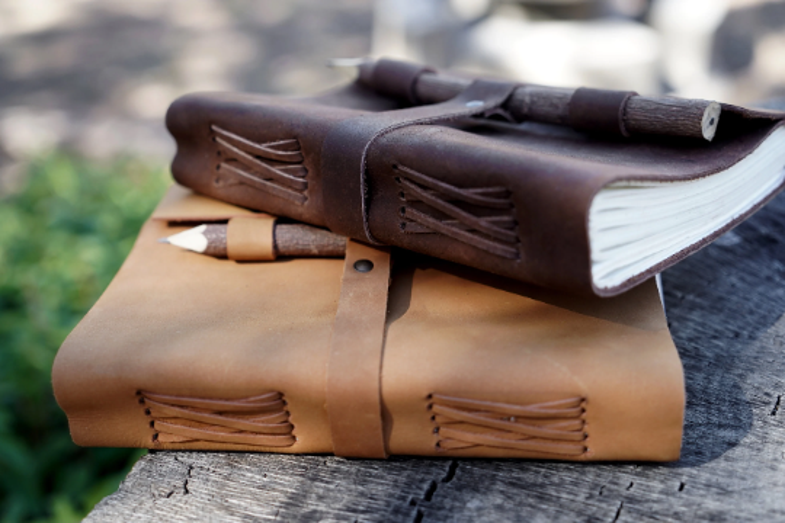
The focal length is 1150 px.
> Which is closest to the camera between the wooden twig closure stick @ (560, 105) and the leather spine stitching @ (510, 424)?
the leather spine stitching
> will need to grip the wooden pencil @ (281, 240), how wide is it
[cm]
about 0.9 centimeters
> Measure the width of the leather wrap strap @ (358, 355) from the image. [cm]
about 1.4 centimeters
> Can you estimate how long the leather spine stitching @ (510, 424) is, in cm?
about 4.2 centimeters
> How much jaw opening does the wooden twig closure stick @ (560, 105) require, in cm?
about 1.0 centimeters
